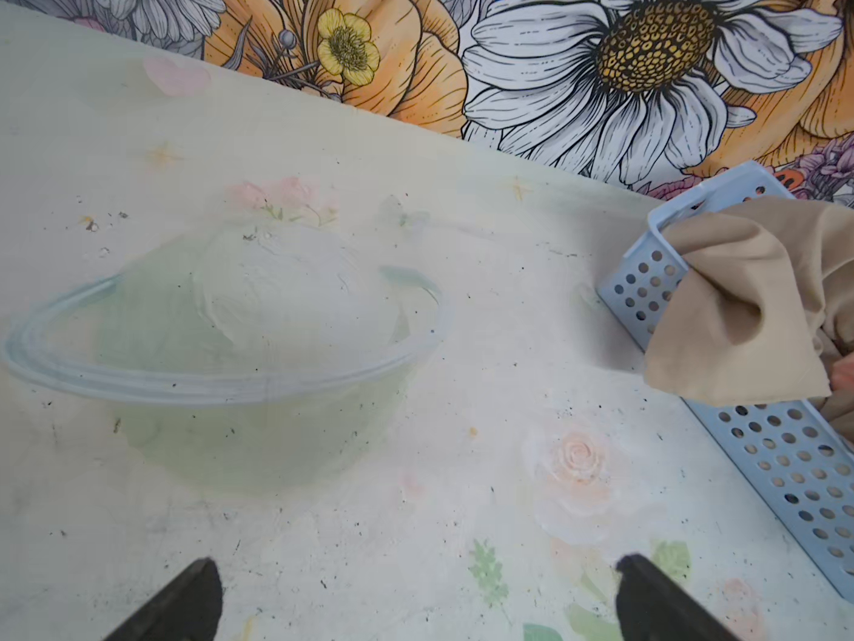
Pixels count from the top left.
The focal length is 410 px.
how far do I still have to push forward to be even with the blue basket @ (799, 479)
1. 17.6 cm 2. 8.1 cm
1
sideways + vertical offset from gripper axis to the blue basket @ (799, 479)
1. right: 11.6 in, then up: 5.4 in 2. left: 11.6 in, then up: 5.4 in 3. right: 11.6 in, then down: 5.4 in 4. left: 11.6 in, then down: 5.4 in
3
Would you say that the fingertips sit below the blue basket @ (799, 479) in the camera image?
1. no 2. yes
2
